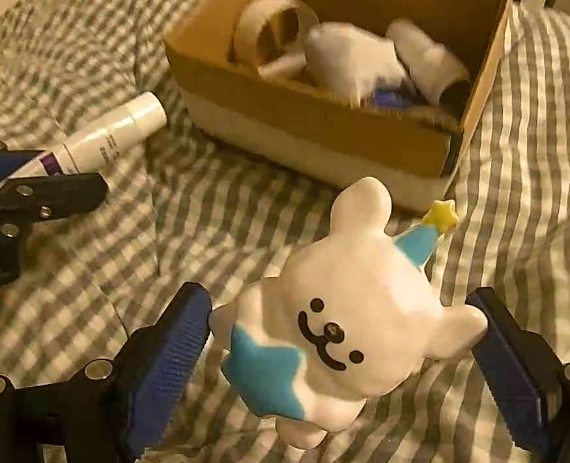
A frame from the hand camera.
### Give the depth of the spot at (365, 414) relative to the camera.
21.2 cm

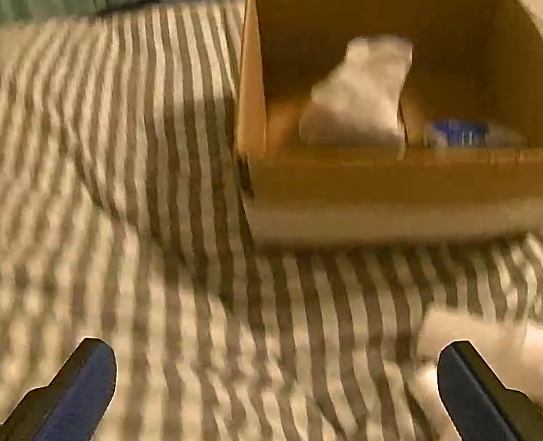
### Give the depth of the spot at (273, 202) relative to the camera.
24.3 cm

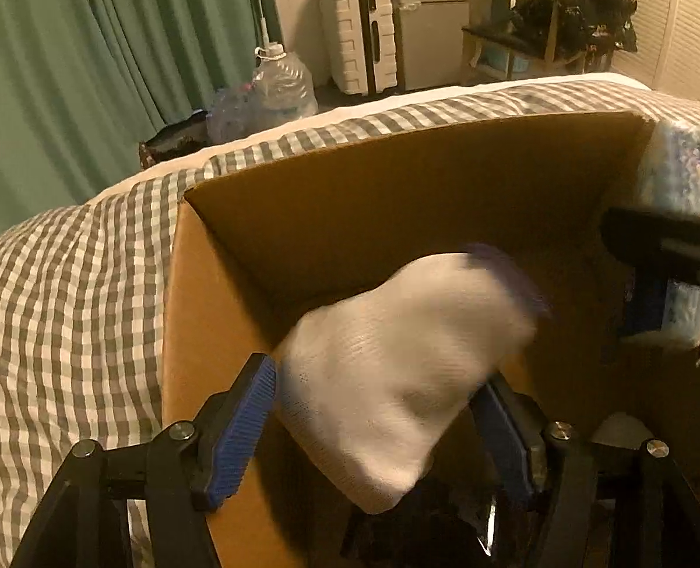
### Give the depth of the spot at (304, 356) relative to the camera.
10.9 cm

